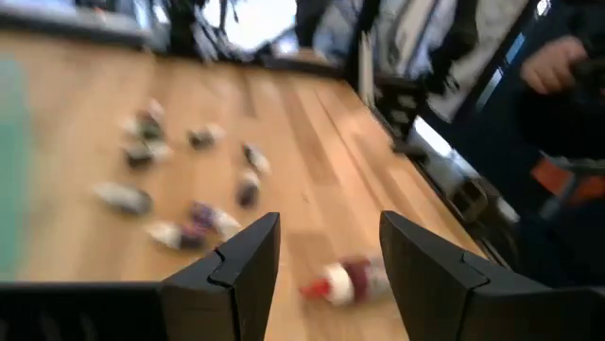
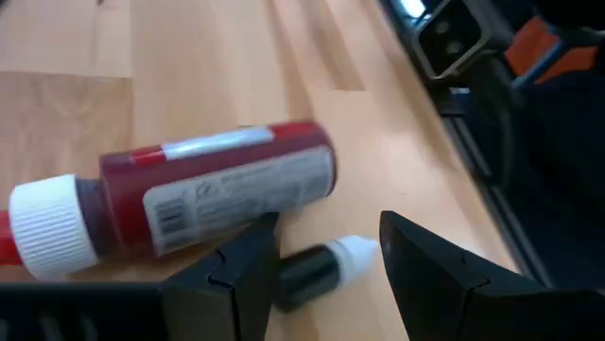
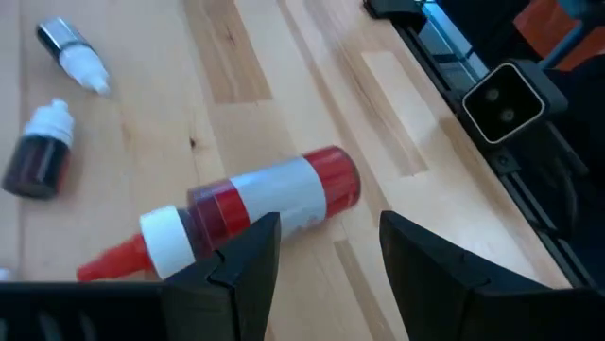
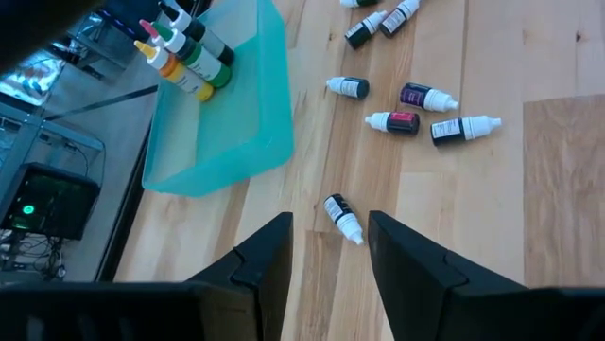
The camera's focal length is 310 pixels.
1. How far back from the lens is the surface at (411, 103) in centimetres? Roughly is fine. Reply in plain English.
It's roughly 27 cm from the lens.
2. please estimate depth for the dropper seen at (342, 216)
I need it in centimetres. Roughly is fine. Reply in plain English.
Close to 26 cm.
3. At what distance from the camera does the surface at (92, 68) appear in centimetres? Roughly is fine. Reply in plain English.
Estimated at 327 cm.
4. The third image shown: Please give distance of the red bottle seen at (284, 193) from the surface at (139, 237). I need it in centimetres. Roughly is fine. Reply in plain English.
Straight line: 6 cm.
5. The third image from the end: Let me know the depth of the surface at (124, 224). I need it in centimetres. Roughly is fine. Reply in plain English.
About 8 cm from the camera.
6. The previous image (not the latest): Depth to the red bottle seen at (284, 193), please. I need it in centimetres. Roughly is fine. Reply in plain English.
I'd estimate 13 cm.
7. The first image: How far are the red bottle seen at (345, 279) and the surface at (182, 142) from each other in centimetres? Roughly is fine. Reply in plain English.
Roughly 27 cm in a straight line.
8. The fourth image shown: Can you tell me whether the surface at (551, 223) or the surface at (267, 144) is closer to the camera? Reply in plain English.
the surface at (551, 223)
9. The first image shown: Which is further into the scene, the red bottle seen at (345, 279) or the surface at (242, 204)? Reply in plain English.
the surface at (242, 204)
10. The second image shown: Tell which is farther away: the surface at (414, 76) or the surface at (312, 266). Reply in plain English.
The surface at (414, 76) sits farther back.
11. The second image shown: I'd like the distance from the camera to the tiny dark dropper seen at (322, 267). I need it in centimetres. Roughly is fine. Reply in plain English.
The depth is 11 cm.
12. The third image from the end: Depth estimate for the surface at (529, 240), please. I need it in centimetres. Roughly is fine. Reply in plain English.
19 cm or so.
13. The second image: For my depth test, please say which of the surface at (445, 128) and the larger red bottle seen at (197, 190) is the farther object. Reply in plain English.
My answer is the surface at (445, 128).
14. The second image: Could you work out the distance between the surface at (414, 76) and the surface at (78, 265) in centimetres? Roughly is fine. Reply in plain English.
About 22 cm.
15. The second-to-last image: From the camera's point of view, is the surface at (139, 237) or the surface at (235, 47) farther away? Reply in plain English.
The surface at (235, 47) lies farther out.
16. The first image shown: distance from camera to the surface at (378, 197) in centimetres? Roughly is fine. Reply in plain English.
It's about 39 cm away.
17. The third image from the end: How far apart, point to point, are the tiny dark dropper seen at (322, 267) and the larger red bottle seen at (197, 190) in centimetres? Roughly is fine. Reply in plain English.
About 5 cm, straight-line.
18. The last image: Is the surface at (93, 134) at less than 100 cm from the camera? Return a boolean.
False
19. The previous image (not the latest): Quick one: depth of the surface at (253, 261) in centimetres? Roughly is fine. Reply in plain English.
Roughly 7 cm.
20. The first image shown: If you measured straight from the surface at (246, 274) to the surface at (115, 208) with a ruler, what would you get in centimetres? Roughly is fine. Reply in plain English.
They're about 27 cm apart.
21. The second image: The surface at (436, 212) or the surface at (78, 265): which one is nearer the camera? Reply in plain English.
The closer one is the surface at (78, 265).
